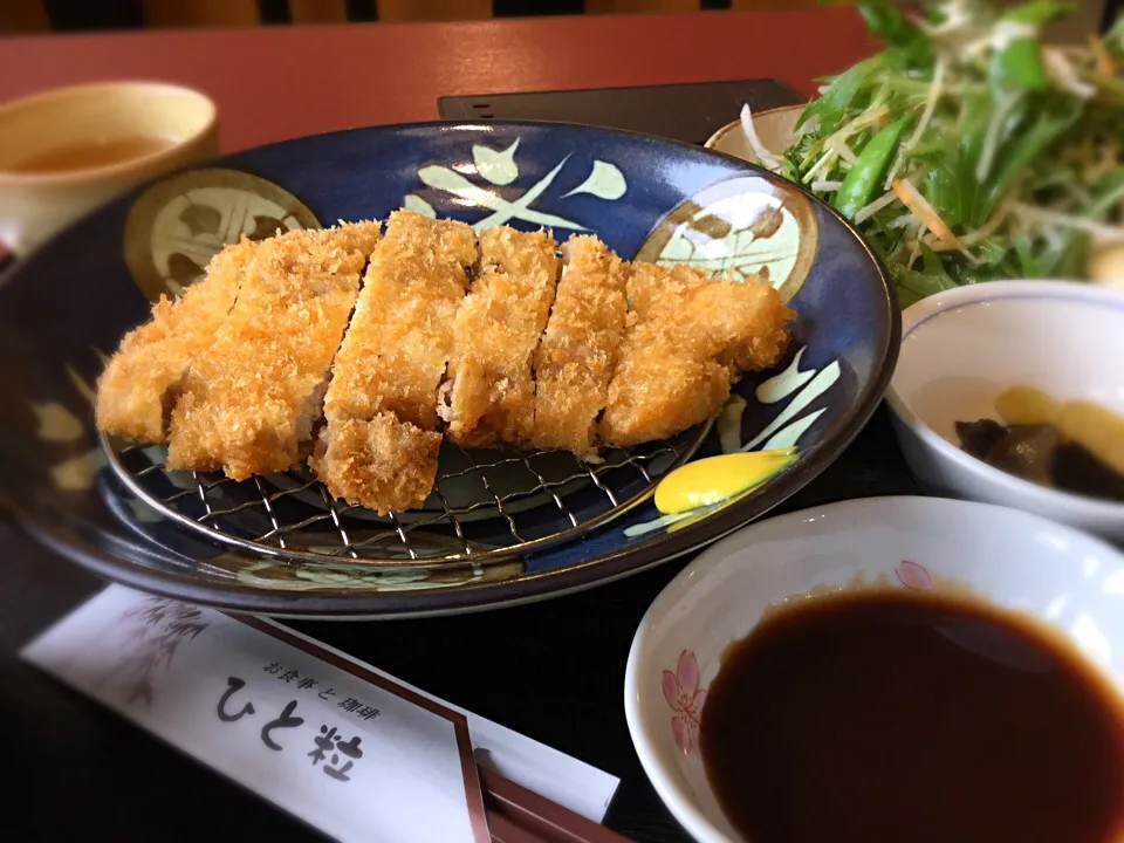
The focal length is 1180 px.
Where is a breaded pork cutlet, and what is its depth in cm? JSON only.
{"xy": [396, 365], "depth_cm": 30.7}
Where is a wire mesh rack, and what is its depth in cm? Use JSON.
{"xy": [415, 536], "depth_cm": 28.7}
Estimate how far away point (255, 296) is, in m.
0.32
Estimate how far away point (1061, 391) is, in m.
0.31
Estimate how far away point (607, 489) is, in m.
0.30
